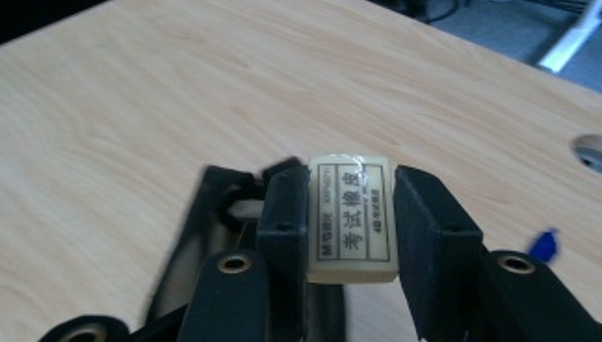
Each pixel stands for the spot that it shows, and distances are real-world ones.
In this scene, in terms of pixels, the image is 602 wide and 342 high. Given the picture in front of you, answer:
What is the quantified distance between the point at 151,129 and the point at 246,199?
0.140m

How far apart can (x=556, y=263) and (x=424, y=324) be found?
247 mm

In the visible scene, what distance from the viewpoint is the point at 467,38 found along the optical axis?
1559mm

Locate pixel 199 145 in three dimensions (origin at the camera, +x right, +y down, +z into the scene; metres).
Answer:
(-0.086, -0.021, 0.347)

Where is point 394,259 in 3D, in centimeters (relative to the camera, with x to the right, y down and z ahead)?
(2.2, 2.1, 9.4)

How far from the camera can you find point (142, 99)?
388mm

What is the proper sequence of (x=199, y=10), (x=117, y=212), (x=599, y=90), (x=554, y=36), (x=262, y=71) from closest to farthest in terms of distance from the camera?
(x=117, y=212) < (x=262, y=71) < (x=199, y=10) < (x=599, y=90) < (x=554, y=36)

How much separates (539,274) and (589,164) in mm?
343

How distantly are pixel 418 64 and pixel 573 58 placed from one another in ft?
4.539

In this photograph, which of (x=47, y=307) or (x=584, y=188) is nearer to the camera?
(x=47, y=307)

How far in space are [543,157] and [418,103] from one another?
0.382 ft

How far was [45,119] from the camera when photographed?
0.371m

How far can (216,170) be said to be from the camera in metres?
0.245

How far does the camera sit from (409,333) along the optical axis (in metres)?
0.240

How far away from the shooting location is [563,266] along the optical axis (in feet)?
0.878

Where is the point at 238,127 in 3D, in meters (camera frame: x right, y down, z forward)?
(-0.055, -0.038, 0.362)

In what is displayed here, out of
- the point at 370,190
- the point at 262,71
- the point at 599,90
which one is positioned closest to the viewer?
the point at 370,190

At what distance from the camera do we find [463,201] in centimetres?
30.5

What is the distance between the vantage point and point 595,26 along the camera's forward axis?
1570 mm

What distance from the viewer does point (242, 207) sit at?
0.281 metres

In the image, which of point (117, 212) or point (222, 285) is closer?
point (222, 285)

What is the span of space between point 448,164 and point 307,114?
132 millimetres

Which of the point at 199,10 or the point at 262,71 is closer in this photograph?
the point at 262,71
